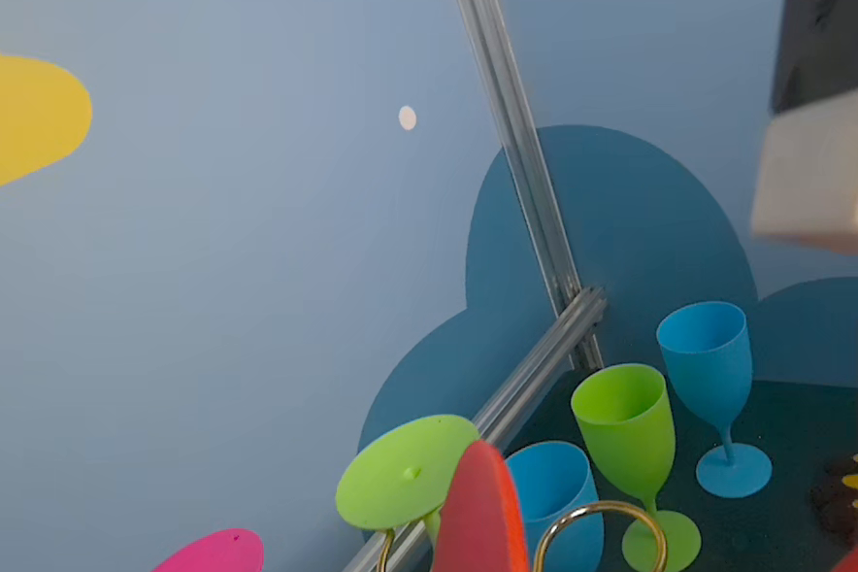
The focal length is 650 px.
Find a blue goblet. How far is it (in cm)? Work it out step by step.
Location: (710, 343)
Edge pixels: (697, 303), (731, 497)
Span in pixels = √((731 - 697)² + (497 - 303)²) = 197 px
Actual span ≈ 18.6 cm
Depth = focal length × actual span / span in pixels = 650 × 18.6 / 197 = 61.4 cm
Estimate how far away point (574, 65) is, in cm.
78.3
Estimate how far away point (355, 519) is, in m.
0.30
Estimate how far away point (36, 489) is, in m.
0.44
